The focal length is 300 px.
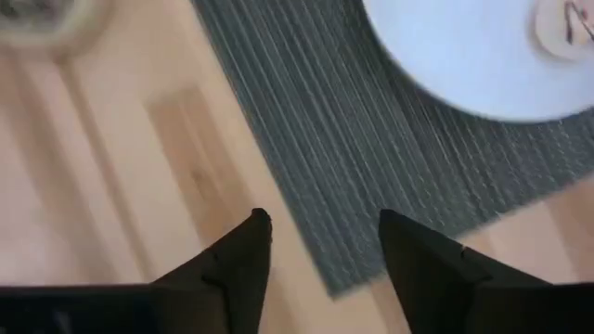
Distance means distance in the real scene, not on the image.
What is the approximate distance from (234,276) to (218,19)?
7.35 inches

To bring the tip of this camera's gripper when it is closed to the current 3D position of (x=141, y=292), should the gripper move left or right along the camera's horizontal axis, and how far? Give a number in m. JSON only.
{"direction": "left", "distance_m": 0.029}

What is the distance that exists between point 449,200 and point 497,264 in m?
0.146

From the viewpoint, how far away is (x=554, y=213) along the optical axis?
0.660 ft

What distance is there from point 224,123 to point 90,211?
4.14 inches

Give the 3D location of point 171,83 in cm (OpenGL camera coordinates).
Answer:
(-8.3, 5.8, -19.8)

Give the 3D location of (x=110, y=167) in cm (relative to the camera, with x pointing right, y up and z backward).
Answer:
(-12.3, 0.3, -19.8)

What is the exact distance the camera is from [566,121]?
203 millimetres

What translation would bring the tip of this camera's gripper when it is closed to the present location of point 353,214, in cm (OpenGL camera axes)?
(2.6, -1.0, -9.0)

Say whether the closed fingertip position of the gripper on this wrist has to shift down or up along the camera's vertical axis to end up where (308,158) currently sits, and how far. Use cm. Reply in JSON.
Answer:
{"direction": "up", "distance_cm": 2.7}

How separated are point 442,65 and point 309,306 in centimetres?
18.0

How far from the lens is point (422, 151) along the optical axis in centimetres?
20.1

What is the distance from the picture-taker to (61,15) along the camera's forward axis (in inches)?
7.62

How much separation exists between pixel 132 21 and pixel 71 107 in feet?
0.227

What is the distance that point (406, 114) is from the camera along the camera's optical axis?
0.200 meters

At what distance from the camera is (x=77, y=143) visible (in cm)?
19.7

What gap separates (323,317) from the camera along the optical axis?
0.199 meters

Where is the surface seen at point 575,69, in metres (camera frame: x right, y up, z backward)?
(0.180, 0.067, -0.195)

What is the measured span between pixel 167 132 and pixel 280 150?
75 mm

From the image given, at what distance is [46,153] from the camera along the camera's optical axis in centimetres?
19.7

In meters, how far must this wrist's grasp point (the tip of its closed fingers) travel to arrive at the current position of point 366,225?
0.098

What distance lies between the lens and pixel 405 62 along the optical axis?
0.586 ft
